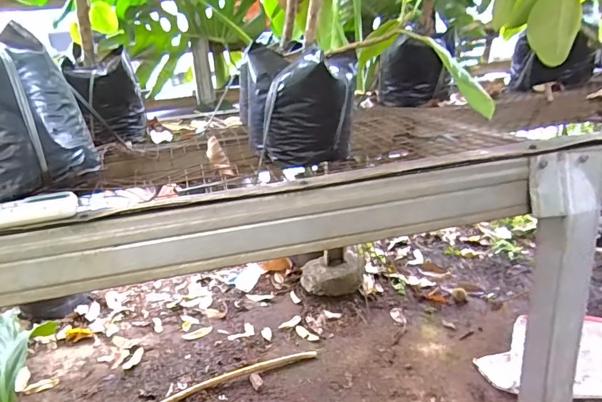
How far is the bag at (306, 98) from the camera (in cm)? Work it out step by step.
Endpoints: (307, 49), (307, 167)
True span ≈ 17.4 cm
Span in pixels = 167 - 49 = 118 px
Focal length ≈ 420 px
Depth = focal length · true span / span in pixels = 420 · 17.4 / 118 = 61.9 cm
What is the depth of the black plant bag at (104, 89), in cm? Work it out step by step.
Endpoints: (109, 52), (143, 142)
True span ≈ 18.9 cm
Span in pixels = √((143 - 109)² + (142 - 52)²) = 96 px
Depth = focal length · true span / span in pixels = 420 · 18.9 / 96 = 82.7 cm
